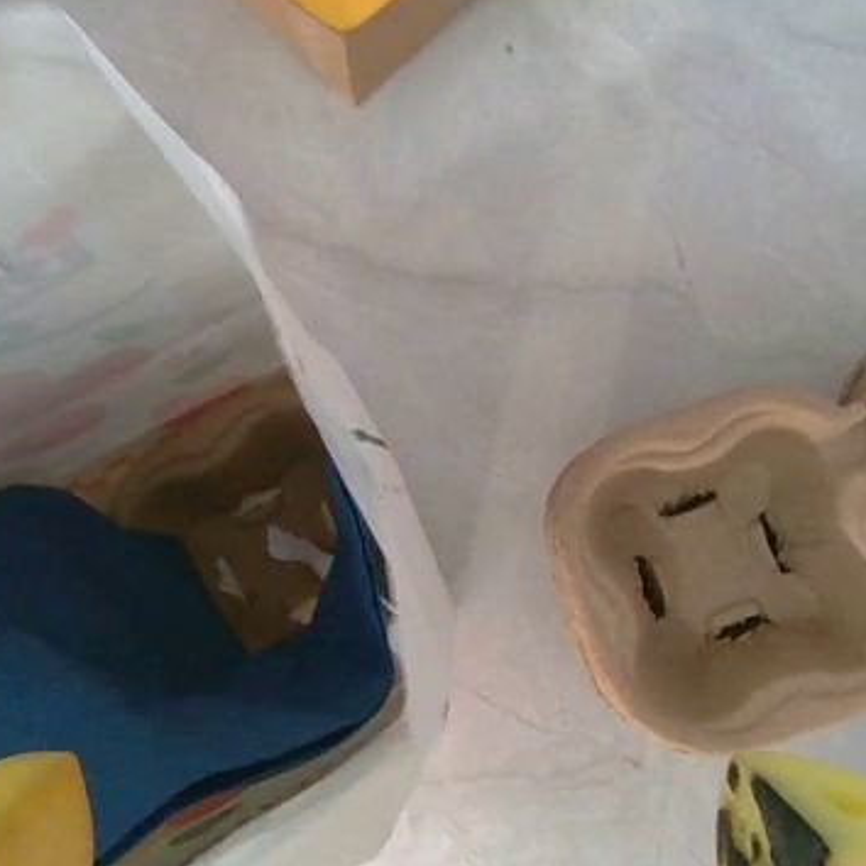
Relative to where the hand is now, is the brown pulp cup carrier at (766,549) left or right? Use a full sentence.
With respect to the fingers, the brown pulp cup carrier at (766,549) is located on the right.
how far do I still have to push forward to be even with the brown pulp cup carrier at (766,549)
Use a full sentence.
Along the gripper's pointing direction, the brown pulp cup carrier at (766,549) lies ahead of the fingertips by 21.3 cm.
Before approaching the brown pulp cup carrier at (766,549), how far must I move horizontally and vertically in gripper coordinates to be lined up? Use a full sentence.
The alignment correction needed for the brown pulp cup carrier at (766,549) in the end effector's frame is 12.8 cm to the right and 10.7 cm down.
